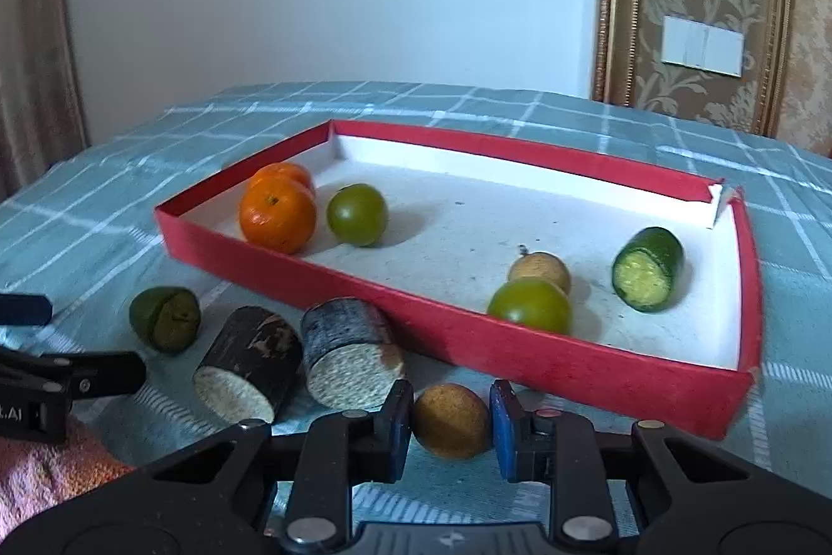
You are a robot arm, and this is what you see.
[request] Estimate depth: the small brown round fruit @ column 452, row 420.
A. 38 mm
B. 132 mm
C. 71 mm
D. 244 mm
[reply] B
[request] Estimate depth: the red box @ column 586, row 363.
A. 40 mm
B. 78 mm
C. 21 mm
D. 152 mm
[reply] D
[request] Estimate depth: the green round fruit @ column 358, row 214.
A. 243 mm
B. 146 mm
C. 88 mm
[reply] A
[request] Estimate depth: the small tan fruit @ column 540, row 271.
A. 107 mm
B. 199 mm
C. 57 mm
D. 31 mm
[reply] B
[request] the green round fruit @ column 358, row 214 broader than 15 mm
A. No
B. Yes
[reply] B
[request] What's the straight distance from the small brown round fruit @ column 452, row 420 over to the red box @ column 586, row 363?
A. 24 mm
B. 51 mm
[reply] B
